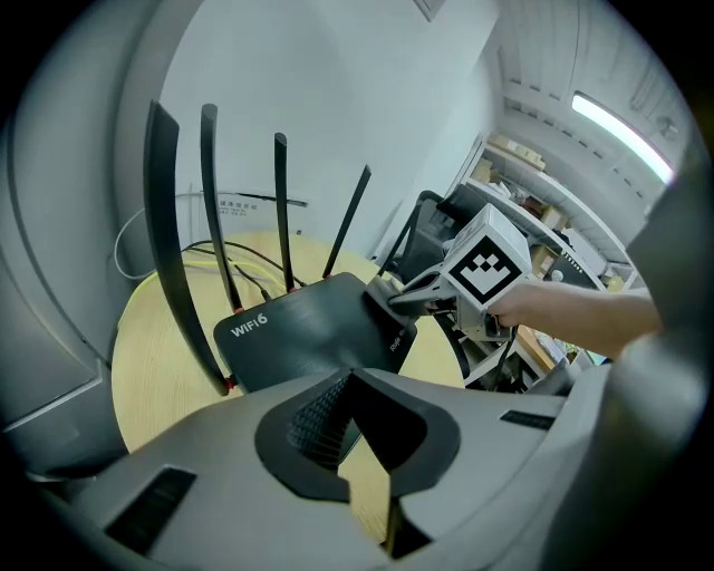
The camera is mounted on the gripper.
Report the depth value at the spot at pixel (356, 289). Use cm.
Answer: It's roughly 29.4 cm from the lens.
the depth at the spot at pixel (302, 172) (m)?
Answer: Its depth is about 0.401 m.
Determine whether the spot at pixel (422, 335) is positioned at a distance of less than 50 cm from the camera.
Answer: yes
